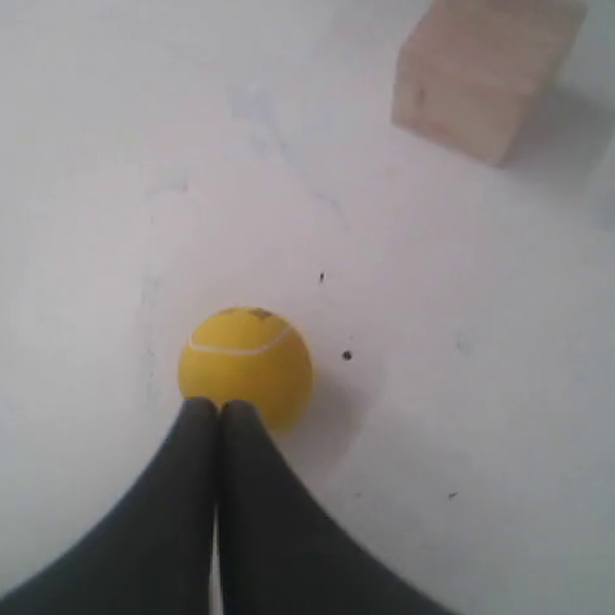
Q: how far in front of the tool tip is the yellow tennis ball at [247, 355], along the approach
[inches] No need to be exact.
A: About 5 inches.
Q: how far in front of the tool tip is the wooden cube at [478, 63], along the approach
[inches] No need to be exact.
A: About 7 inches.
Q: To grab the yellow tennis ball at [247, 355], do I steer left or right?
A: Right.
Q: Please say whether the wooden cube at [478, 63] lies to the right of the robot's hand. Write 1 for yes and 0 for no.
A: 1
